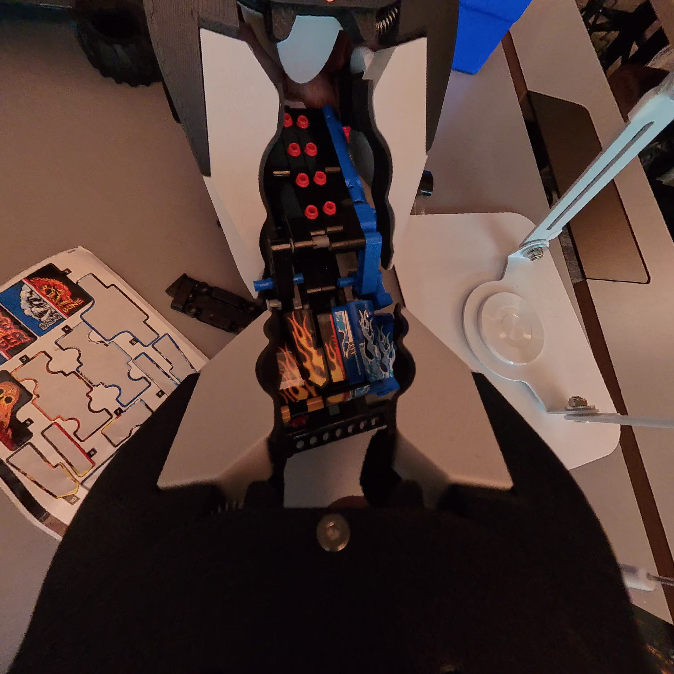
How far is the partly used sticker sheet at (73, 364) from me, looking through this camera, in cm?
16.1 cm.
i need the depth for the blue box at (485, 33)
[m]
0.288 m.
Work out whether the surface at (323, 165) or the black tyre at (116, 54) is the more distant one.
The black tyre at (116, 54).
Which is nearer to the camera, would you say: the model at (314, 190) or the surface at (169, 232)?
The model at (314, 190).
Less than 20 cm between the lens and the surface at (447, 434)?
Yep.
